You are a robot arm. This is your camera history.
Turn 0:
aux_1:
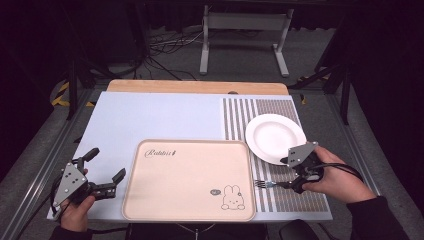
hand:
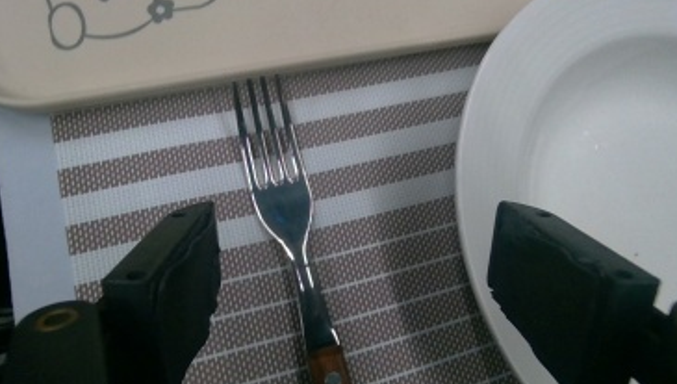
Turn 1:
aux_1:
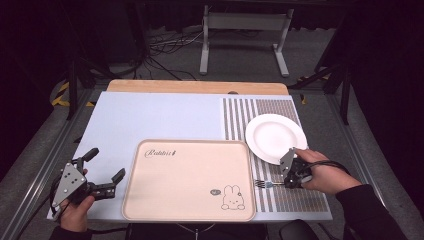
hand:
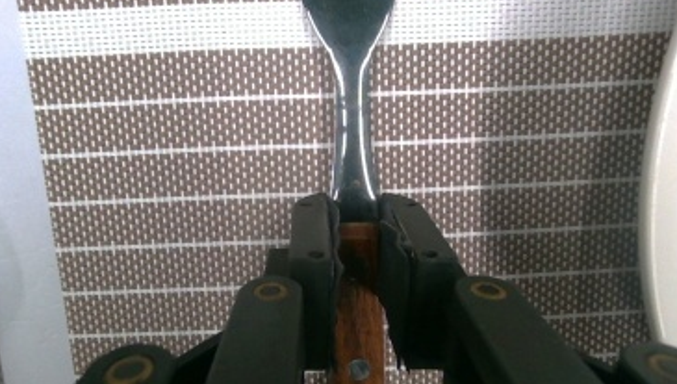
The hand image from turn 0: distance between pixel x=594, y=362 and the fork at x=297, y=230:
10.8 cm
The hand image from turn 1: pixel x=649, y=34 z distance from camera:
10.8 cm
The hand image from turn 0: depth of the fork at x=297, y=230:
16.0 cm
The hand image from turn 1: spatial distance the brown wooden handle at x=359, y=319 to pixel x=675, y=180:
6.8 cm
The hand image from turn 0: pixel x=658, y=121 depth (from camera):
19.7 cm
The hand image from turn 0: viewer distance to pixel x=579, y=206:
18.0 cm
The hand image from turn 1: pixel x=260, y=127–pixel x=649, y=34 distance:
10.3 cm
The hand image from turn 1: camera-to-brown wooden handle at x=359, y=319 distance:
9.1 cm
